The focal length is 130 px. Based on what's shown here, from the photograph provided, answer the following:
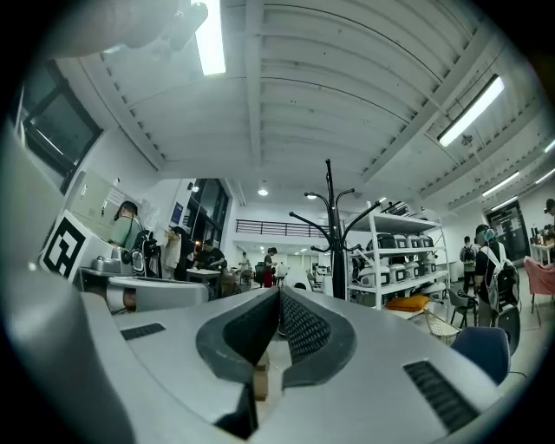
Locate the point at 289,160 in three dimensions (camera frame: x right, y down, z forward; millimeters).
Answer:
(159, -1018, 2047)

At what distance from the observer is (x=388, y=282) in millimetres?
1219

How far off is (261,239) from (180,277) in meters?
3.076

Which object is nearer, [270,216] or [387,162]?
[387,162]

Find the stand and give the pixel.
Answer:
(330, 233)

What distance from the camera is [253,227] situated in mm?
5028

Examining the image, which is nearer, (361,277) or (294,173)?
(361,277)

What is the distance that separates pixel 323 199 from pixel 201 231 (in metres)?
4.637

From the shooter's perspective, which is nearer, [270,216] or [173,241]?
[173,241]

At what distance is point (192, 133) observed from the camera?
1471mm

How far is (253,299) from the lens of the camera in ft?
0.279

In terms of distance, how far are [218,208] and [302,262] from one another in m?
3.986

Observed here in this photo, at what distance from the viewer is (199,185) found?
3.755m

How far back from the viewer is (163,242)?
1.892m

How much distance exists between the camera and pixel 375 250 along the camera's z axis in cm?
116.3

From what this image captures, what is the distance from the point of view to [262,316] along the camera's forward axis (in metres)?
0.082

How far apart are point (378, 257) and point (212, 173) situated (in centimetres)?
263.5

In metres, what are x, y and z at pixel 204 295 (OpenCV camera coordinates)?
(-0.079, 0.077, 0.116)
